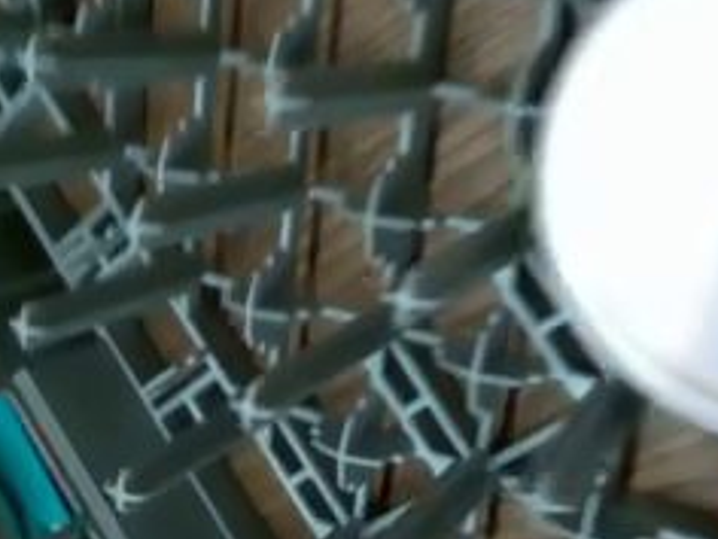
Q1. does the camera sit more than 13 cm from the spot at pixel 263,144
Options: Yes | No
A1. Yes

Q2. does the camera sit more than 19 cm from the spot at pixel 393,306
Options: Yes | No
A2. Yes

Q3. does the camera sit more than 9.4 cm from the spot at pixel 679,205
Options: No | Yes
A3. Yes

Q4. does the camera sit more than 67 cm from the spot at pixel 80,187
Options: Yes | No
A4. No

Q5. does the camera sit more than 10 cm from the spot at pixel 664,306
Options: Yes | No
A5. Yes

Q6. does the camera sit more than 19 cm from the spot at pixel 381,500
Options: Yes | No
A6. Yes

